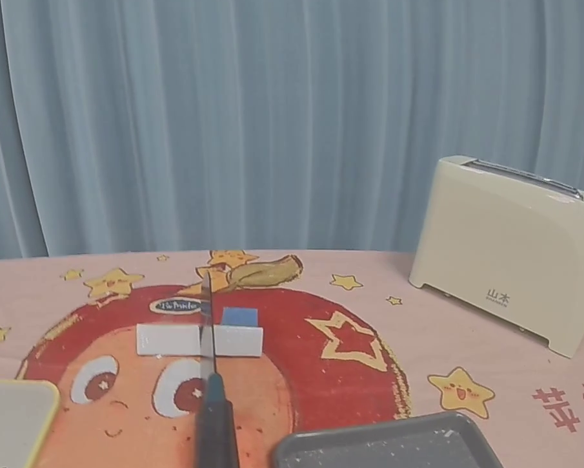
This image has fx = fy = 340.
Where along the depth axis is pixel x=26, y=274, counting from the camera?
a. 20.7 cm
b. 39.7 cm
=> b
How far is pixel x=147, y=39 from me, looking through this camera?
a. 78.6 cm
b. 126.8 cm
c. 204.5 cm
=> a
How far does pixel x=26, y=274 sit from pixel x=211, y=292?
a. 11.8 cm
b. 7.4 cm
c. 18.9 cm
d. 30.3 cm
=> d
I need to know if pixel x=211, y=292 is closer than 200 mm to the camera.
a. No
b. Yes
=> a
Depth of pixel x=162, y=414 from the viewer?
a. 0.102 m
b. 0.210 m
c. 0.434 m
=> b
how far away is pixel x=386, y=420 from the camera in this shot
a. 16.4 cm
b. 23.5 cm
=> b
